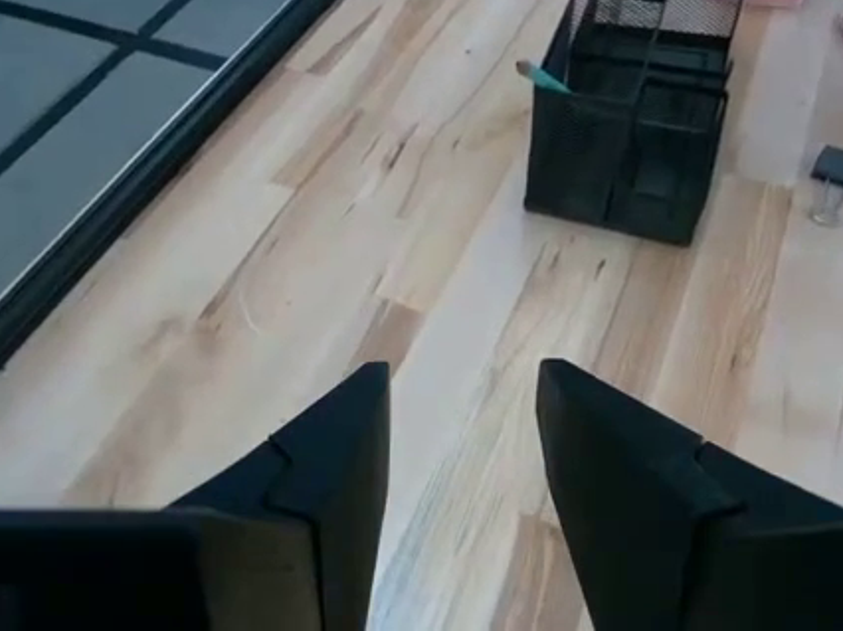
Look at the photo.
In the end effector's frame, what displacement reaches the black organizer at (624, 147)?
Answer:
10.8 cm to the right, 0.4 cm up, 26.3 cm forward
